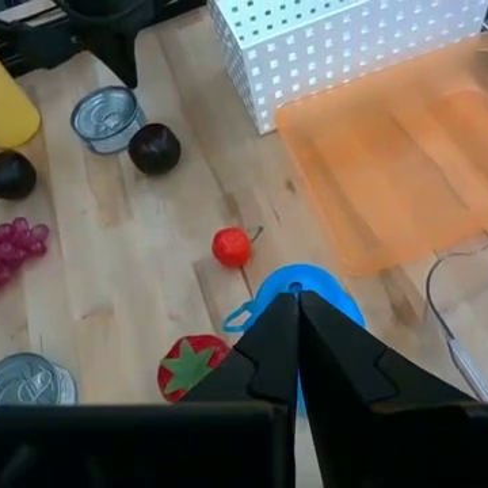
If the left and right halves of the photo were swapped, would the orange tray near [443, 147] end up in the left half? Yes
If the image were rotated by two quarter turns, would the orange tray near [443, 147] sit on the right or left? Left
